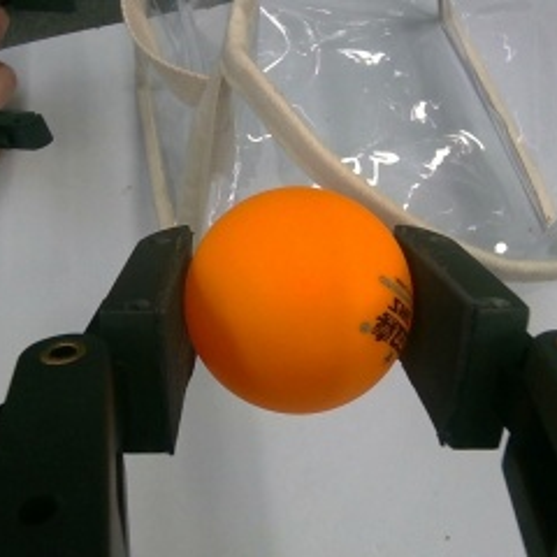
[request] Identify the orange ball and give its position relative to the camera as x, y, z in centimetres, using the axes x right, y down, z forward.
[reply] (0.7, 0.4, 8.6)
